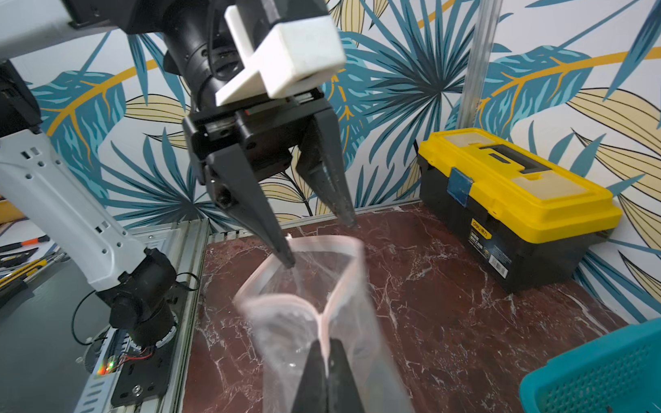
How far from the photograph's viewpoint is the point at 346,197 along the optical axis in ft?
0.66

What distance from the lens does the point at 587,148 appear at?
50.6 centimetres

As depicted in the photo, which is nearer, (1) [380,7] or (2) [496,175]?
(2) [496,175]

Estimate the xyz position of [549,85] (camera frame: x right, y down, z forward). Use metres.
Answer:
(0.436, -0.226, 0.548)

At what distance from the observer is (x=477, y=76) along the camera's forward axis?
0.69m

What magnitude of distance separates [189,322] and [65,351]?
0.19 metres

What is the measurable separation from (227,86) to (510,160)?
579 millimetres

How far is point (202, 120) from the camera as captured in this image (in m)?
0.16

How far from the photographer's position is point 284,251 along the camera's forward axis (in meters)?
0.18

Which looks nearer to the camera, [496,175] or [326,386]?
[326,386]

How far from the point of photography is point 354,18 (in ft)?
1.89

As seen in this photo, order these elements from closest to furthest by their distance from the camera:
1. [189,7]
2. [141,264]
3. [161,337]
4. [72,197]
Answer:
[189,7], [72,197], [141,264], [161,337]

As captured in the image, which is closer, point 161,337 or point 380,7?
point 161,337

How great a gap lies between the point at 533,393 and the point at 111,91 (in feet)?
2.62

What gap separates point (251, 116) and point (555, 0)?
65.7 cm

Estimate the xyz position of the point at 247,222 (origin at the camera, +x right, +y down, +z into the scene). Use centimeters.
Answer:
(-5.7, 1.0, 18.7)

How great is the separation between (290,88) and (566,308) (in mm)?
605

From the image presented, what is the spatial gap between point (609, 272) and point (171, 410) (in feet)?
2.44

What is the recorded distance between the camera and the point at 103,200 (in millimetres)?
642

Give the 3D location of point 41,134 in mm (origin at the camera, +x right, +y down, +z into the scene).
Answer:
(-341, -79, 310)

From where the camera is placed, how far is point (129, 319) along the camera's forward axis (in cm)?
38.1

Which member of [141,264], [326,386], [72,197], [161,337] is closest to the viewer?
[326,386]

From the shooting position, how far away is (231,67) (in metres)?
0.19
